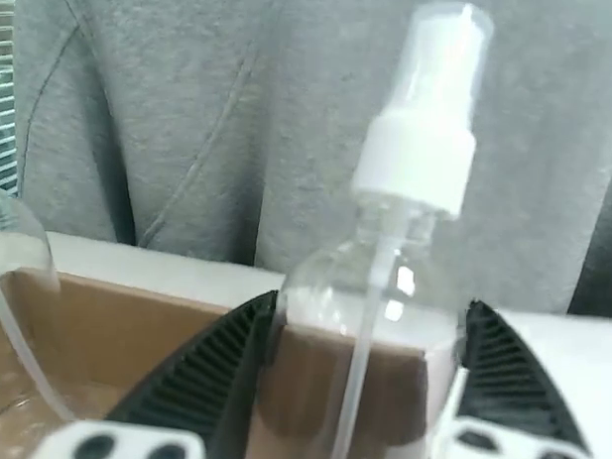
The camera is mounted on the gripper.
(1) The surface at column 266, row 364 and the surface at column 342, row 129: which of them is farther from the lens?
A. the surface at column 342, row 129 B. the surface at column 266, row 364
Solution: A
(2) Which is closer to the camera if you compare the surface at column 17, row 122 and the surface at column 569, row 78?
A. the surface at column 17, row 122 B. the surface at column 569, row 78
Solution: B
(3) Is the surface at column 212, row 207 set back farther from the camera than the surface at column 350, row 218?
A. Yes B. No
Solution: A
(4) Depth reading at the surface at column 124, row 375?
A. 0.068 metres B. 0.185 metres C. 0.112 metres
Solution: B
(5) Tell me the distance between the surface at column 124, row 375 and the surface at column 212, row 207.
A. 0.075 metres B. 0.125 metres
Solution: B
